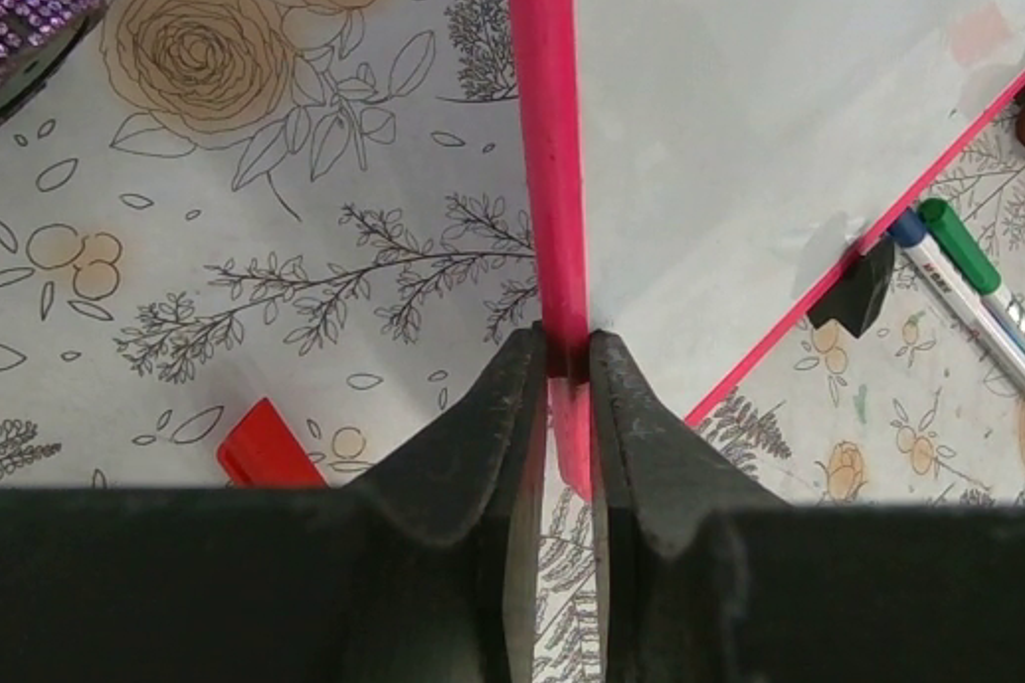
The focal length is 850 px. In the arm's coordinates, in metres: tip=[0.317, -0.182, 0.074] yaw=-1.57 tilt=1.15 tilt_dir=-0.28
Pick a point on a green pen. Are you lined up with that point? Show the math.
Green pen: at (966, 256)
Going straight down, the gripper lands at: (429, 368)
Gap right in the image ≈ 0.195 m
Gap up in the image ≈ 0.044 m
Image right, in the arm's axes = (cos(yaw), sin(yaw)) = (cos(-1.57), sin(-1.57)) = (0.001, -1.000)
Image up, in the arm's axes = (-sin(yaw), cos(yaw)) = (1.000, 0.001)
Move = gap right × image right + gap up × image up = 0.195 × (0.001, -1.000) + 0.044 × (1.000, 0.001) = (0.044, -0.195) m
Target = tip + move = (0.317, -0.182) + (0.044, -0.195) = (0.361, -0.377) m
Distance to move = √(0.044² + (-0.195)²) = 0.200 m
Lined up (within 0.02 m)? 0.200 ≥ 0.02, so no
